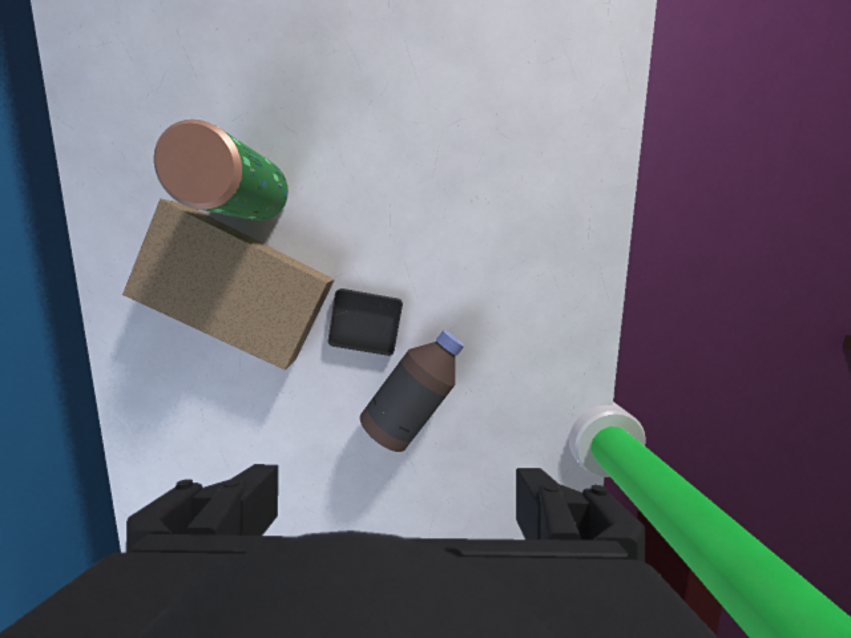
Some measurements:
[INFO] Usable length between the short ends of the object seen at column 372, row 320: 7.4 cm
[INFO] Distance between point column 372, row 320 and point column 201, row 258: 18.6 cm
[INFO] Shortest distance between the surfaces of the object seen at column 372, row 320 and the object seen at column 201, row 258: 0.8 cm
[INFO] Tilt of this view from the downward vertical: 11 deg
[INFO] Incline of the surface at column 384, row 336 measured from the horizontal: 0 deg
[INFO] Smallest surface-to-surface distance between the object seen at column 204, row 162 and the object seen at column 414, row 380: 20.4 cm
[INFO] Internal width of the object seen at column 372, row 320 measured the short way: 6.4 cm
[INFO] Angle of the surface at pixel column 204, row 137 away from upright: 90 deg
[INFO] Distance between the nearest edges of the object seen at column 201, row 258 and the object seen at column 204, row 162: 1.7 cm
